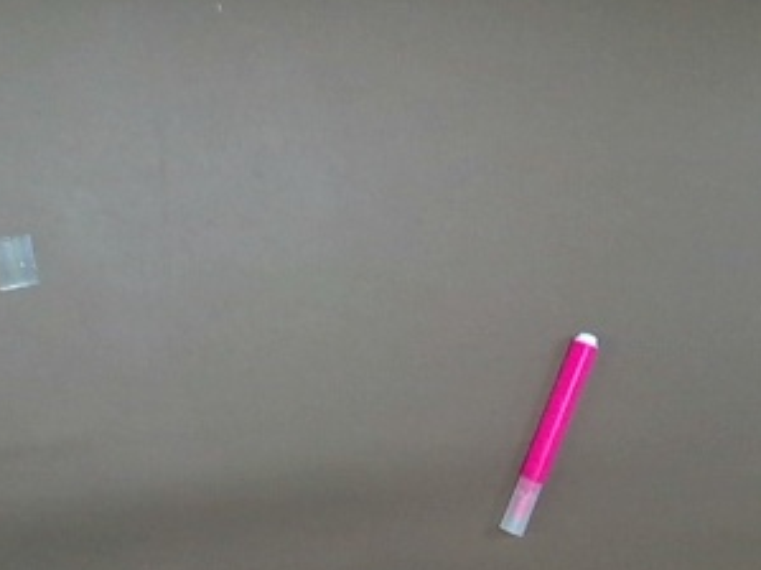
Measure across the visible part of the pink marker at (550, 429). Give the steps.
Real span ≈ 13.2 cm
Edge pixels: (510, 532), (589, 333)
Span in pixels = sqrt((589 - 510)^2 + (532 - 333)^2) = 214 px
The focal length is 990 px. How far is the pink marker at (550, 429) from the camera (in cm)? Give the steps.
Depth = focal length * real span / span in pixels = 990 * 13.2 / 214 = 61.1 cm
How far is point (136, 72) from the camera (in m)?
0.571
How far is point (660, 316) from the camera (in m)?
0.618
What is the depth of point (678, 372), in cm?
62.1
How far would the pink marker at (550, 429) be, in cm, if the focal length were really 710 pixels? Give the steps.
Depth = focal length * real span / span in pixels = 710 * 13.2 / 214 = 43.8 cm
